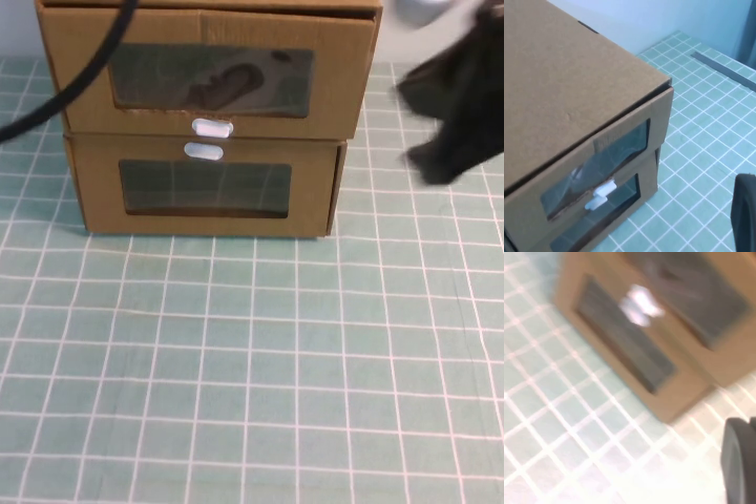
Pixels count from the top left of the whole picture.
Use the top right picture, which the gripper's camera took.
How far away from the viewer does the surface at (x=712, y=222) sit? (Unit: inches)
23.7 inches
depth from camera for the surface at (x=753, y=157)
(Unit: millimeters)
703 millimeters
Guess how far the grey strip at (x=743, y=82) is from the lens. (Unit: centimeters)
87.6 centimeters
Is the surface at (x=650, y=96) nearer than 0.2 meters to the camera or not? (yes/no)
no
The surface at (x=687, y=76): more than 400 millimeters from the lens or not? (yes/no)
yes
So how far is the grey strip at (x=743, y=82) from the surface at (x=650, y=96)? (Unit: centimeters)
55.5 centimeters
